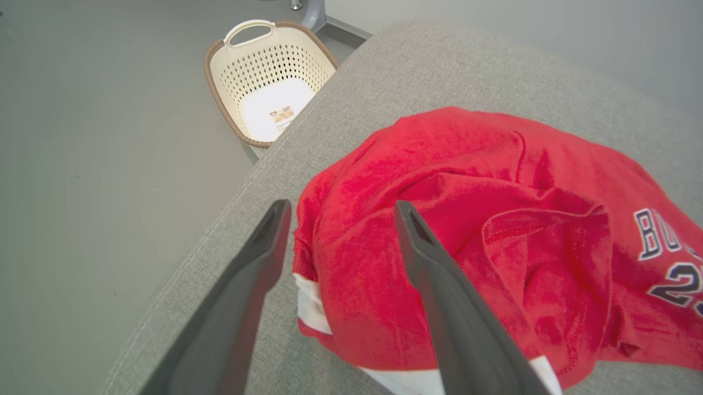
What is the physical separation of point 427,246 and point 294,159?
0.166 meters

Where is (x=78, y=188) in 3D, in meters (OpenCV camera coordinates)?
(-0.709, -0.006, 0.672)

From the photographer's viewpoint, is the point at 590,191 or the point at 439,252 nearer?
the point at 439,252

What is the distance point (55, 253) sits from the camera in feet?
1.914

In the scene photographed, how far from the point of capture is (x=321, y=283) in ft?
0.439

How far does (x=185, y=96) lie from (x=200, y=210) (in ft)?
1.249

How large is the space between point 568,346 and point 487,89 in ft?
0.646

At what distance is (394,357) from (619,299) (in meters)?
0.126

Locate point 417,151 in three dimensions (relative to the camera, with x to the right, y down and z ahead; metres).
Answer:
(0.037, -0.022, 0.148)

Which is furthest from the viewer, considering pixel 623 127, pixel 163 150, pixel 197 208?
pixel 163 150

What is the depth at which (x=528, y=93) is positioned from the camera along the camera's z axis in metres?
0.229

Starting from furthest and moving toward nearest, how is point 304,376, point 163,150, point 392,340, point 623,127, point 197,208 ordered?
point 163,150 → point 197,208 → point 623,127 → point 304,376 → point 392,340

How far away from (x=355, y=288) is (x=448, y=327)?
7.5cm

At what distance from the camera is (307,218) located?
0.508ft

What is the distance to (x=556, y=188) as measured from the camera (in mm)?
121

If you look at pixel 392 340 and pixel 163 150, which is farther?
pixel 163 150

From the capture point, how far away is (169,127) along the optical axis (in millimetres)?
723

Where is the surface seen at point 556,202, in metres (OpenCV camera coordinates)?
(0.098, 0.005, 0.125)

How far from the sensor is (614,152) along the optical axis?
0.167m

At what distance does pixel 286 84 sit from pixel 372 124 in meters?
0.508

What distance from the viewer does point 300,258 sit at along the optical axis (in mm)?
148

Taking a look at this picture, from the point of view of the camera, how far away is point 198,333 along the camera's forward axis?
57 mm
